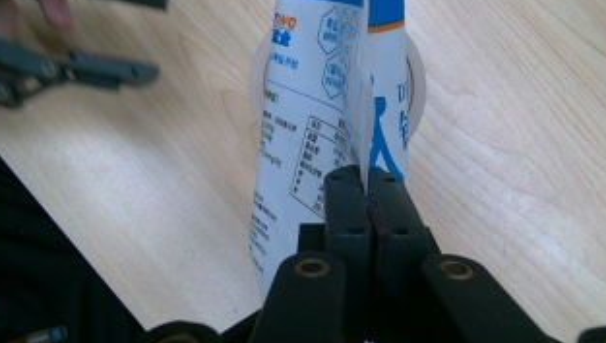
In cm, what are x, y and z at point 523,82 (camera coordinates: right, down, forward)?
(15.0, -6.1, 28.0)

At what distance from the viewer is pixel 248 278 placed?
0.274 m

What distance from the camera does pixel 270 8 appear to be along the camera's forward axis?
0.285 m

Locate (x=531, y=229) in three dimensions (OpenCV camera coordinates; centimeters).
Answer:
(15.4, 3.9, 27.4)

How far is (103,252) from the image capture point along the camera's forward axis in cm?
27.6

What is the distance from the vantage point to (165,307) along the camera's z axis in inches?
10.78

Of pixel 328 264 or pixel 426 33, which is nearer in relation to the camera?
pixel 328 264

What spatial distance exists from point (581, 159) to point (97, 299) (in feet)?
1.170

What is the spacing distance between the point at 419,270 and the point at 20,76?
20.5 centimetres

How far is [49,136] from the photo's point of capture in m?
0.282

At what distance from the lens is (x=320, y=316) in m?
0.060

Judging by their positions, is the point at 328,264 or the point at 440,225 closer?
the point at 328,264

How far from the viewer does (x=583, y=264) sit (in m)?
0.272

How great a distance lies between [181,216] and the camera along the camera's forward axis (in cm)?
27.7

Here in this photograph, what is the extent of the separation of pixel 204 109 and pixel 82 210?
0.102 metres

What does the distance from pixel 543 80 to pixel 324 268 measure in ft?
0.896
